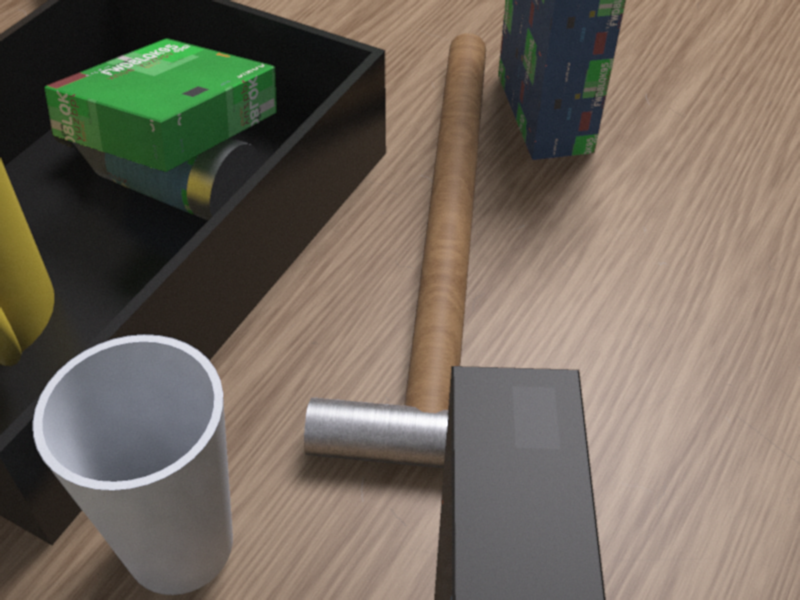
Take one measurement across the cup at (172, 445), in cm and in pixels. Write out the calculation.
Physical size ≈ 6.3 cm
Edge pixels: (85, 513), (223, 406)
Size in pixels = √((223 - 85)² + (513 - 406)²) = 175 px
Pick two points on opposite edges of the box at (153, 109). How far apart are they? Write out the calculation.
Physical size ≈ 11.2 cm
Edge pixels: (73, 141), (269, 65)
Size in pixels = √((269 - 73)² + (141 - 65)²) = 210 px
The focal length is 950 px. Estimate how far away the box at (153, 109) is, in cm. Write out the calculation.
Depth = focal length × physical size / size in pixels = 950 × 11.2 / 210 = 50.7 cm
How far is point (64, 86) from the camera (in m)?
0.483
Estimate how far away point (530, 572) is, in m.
0.228
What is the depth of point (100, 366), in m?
0.356
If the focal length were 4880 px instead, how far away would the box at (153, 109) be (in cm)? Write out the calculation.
Depth = focal length × physical size / size in pixels = 4880 × 11.2 / 210 = 260.3 cm
